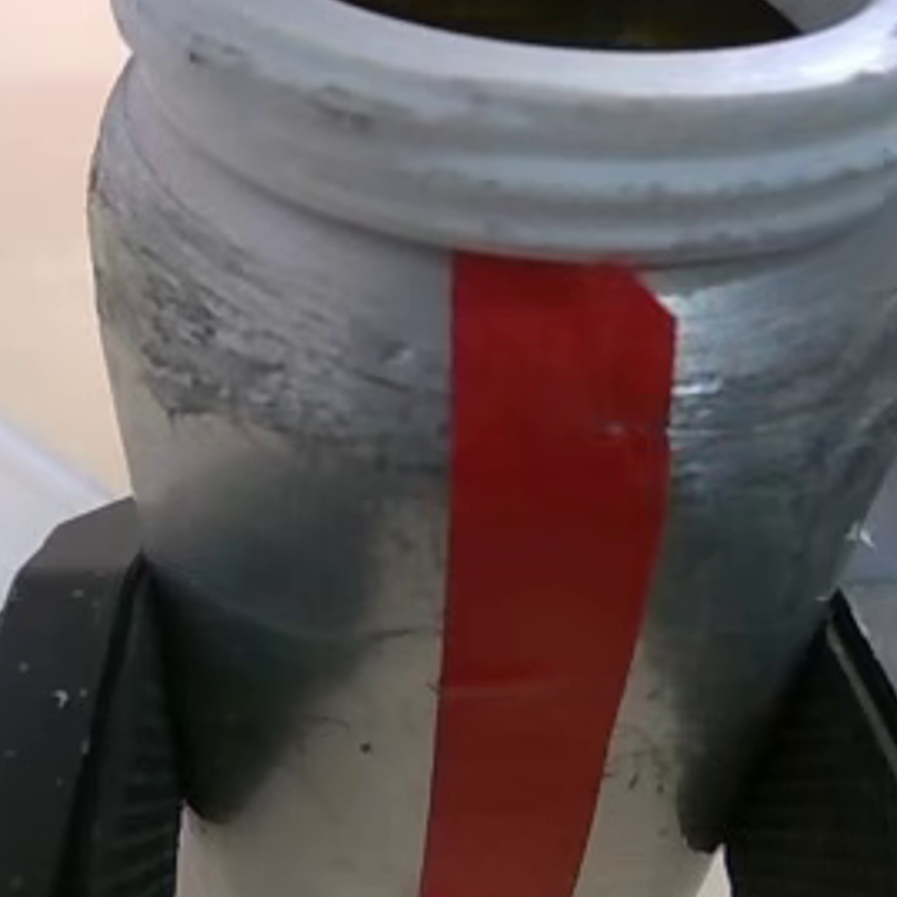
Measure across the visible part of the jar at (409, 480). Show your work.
Physical span ≈ 3.9 cm
Endpoints: (127, 462), (862, 510)
Span in pixels = √((862 − 127)² + (510 − 462)²) = 737 px
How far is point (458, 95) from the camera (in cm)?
5.3
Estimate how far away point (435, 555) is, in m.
0.06
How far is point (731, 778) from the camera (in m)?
0.08
